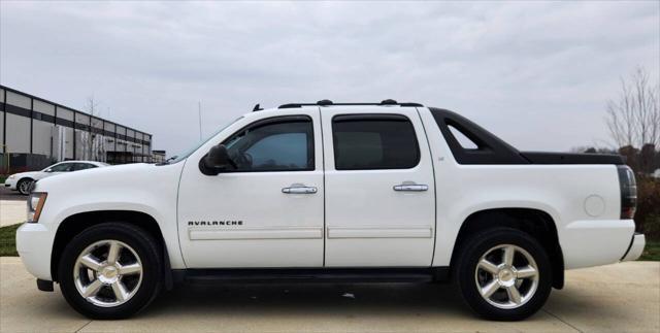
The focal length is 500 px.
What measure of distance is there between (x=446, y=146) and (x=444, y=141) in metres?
0.05

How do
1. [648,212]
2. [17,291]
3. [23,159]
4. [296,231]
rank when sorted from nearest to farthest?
1. [296,231]
2. [17,291]
3. [648,212]
4. [23,159]

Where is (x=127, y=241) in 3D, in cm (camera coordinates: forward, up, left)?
(414, -62, 168)

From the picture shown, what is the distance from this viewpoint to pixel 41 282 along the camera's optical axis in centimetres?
420

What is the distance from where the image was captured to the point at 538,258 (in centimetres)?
421

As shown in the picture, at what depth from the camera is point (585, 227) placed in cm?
422

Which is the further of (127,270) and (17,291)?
(17,291)

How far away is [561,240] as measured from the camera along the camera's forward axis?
425 cm

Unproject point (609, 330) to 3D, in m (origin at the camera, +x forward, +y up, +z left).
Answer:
(4.16, -1.37, -2.33)

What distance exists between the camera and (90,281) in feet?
14.2

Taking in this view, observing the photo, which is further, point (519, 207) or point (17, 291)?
point (17, 291)

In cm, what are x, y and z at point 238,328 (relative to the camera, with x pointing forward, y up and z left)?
(408, -132, 74)

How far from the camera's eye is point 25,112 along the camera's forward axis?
48.5m

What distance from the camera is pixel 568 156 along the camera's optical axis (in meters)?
4.38

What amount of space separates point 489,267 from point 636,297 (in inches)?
86.0

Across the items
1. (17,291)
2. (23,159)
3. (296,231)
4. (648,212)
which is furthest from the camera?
(23,159)

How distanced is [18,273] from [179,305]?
2.59 m

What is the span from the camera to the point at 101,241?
13.7ft

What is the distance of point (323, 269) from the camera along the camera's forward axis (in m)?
4.28

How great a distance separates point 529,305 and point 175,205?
10.2 feet

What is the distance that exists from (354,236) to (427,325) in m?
0.97

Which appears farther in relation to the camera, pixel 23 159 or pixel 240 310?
pixel 23 159

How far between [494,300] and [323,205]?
1.73m
